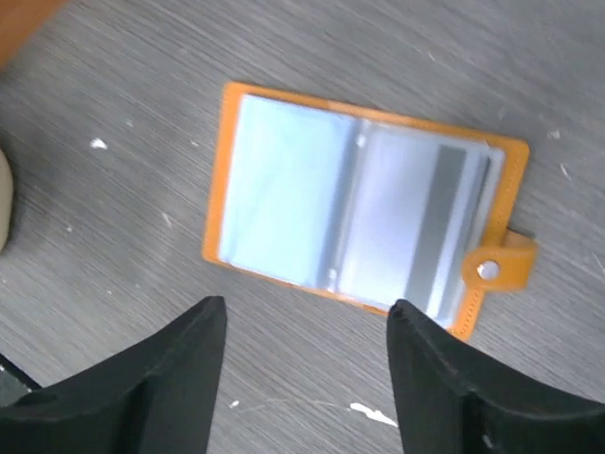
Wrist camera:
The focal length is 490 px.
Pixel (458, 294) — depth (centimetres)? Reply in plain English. The image puts pixel (458, 294) at a depth of 24.2 cm.
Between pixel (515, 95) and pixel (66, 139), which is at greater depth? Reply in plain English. From the camera's viewpoint, the farther of pixel (515, 95) and pixel (66, 139) is pixel (66, 139).
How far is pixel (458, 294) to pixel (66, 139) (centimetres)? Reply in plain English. The segment joining pixel (458, 294) and pixel (66, 139) has a length of 25.4 cm.
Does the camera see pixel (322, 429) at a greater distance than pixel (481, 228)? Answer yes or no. Yes.
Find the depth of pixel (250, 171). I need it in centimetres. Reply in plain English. Seen from the camera, pixel (250, 171) lies at a depth of 26.6 cm.
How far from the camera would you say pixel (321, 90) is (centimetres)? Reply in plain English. Pixel (321, 90) lies at roughly 25.7 cm from the camera.
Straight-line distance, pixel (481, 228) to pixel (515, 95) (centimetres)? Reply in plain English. The segment joining pixel (481, 228) and pixel (515, 95) has a length of 6.3 cm.
